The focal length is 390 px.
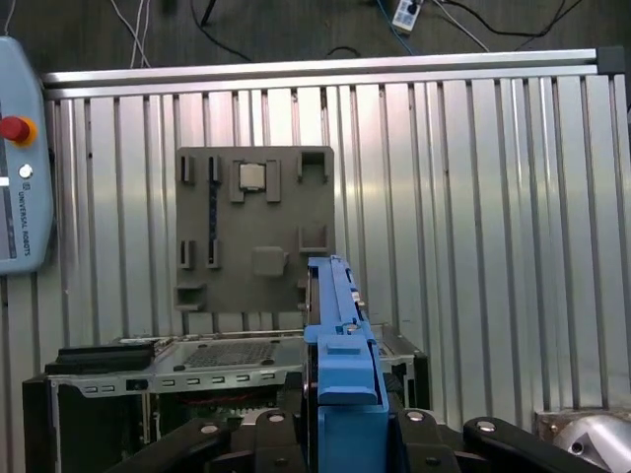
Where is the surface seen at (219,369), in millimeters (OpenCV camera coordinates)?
(-84, 115, 349)

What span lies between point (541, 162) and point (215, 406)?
0.511 m

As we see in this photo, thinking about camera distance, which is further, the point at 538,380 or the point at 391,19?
the point at 391,19

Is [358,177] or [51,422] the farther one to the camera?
[358,177]

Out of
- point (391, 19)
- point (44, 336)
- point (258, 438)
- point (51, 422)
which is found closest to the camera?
point (258, 438)

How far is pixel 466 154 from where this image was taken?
0.532m

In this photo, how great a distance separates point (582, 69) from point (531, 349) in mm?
392

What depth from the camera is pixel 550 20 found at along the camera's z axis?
141.3 centimetres

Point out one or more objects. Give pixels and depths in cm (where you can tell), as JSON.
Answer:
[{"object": "teach pendant", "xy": [20, 168], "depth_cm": 48.2}, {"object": "grey fixture plate", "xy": [256, 228], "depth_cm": 51.5}, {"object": "disk", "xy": [340, 334]}]

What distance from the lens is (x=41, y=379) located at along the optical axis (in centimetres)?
34.4

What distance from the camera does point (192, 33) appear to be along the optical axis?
4.527ft

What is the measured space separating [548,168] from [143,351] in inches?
21.72

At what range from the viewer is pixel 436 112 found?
534mm

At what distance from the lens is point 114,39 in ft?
4.524

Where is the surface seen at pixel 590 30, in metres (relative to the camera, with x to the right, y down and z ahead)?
(1.014, -0.773, 1.417)

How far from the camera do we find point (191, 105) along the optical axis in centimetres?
52.8

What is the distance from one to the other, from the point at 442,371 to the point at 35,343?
54.4 cm

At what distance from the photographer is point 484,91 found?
21.02 inches
